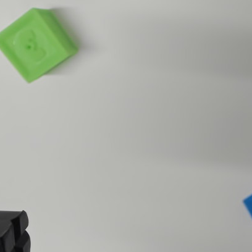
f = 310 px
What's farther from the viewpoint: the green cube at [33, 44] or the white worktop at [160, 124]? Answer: white worktop
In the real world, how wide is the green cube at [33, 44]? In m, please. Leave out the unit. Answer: 0.071
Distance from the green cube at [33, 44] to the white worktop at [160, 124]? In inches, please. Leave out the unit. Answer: 6.8
